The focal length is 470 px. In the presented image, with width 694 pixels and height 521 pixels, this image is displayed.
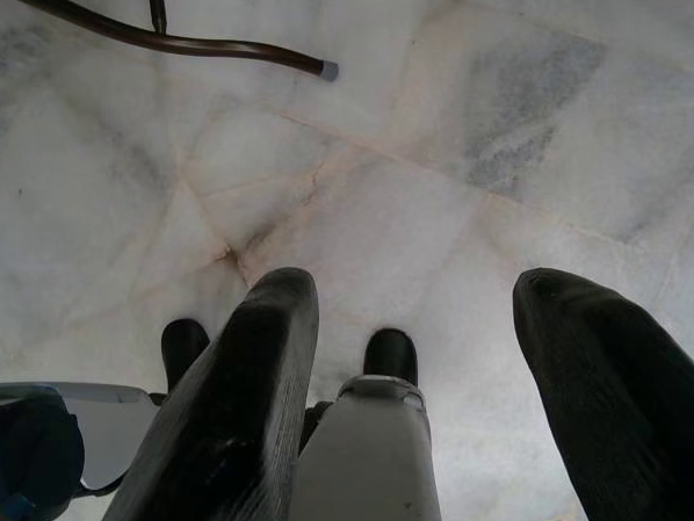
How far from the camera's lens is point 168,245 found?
70.2 cm

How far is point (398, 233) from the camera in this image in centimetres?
66.1

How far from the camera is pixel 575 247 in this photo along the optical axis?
633 mm

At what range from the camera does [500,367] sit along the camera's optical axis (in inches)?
24.85

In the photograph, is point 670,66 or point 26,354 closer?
point 670,66

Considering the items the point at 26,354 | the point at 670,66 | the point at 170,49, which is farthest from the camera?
the point at 26,354

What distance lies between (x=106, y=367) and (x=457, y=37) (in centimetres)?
71.7

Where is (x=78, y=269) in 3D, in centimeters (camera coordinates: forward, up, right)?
(71.8, -1.4, -41.5)

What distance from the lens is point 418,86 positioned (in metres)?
0.673

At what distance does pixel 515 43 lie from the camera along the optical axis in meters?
0.662

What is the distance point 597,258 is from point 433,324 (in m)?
0.238

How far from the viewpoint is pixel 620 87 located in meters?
0.641

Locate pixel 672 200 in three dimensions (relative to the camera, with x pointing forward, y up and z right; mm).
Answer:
(623, 82, 440)

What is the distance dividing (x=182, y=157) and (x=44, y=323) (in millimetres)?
335

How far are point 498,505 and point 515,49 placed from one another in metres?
0.631

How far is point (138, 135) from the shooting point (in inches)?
28.37

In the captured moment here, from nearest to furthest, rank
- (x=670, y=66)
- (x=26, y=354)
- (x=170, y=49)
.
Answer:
(x=170, y=49) < (x=670, y=66) < (x=26, y=354)

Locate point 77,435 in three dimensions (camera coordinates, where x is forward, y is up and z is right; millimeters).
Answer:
(336, -126, -194)

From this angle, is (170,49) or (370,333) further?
(370,333)

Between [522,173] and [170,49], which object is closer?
[170,49]

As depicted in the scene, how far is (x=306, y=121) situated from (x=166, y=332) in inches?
14.67

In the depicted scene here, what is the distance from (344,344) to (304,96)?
0.369 m

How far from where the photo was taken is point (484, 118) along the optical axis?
65.9 centimetres
